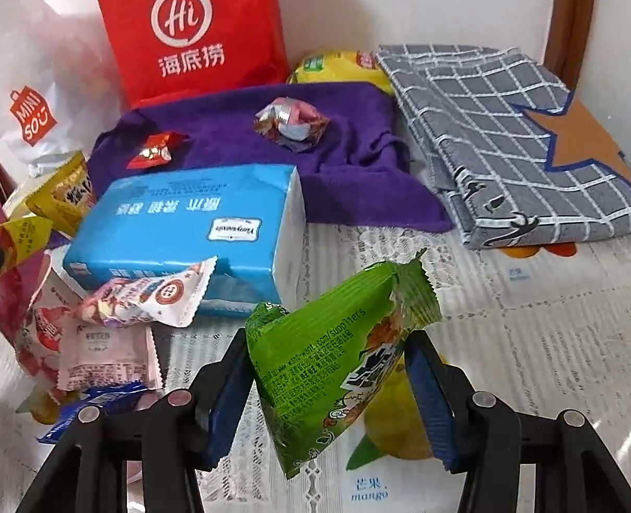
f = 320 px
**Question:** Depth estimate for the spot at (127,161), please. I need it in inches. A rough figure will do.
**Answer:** 13 in

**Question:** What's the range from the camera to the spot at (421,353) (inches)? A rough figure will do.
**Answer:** 4 in

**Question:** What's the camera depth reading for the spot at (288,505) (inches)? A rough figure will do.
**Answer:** 5 in

